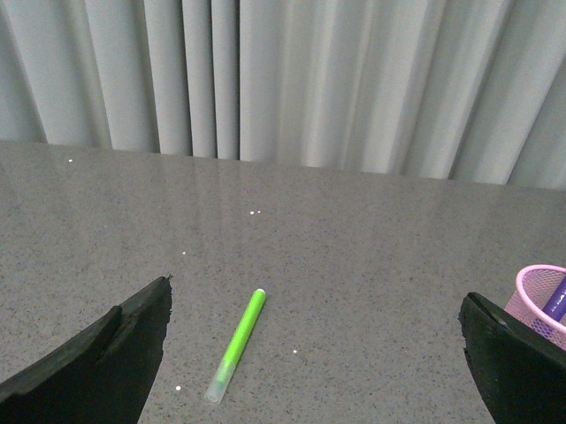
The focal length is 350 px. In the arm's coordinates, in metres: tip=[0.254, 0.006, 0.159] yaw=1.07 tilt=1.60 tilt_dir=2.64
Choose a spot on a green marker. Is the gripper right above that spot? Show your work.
Green marker: at (233, 353)
Spot straight below the gripper: below the image
Gap right in the image ≈ -0.049 m
Gap up in the image ≈ 0.156 m
Image right, in the arm's axes = (cos(yaw), sin(yaw)) = (cos(1.07), sin(1.07)) = (0.480, 0.877)
Image up, in the arm's axes = (-sin(yaw), cos(yaw)) = (-0.877, 0.480)
Move = gap right · image right + gap up · image up = -0.049 · (0.480, 0.877) + 0.156 · (-0.877, 0.480) = (-0.160, 0.032) m
Target = tip + move = (0.254, 0.006) + (-0.160, 0.032) = (0.094, 0.038) m
Distance to move = √((-0.160)² + 0.032²) = 0.163 m
Lined up (within 0.02 m)? 0.163 ≥ 0.02, so no
